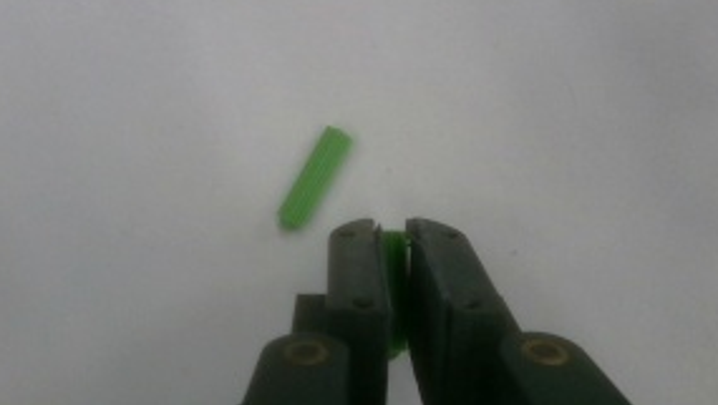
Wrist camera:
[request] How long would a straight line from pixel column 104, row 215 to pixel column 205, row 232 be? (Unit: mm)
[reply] About 25 mm
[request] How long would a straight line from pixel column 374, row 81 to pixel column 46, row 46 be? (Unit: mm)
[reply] About 80 mm
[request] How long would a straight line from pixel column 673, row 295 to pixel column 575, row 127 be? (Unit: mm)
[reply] About 46 mm
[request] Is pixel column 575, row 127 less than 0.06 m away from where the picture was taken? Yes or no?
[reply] No
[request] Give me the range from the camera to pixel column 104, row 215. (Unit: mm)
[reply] About 128 mm
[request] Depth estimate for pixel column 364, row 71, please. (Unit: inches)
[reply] About 5 in
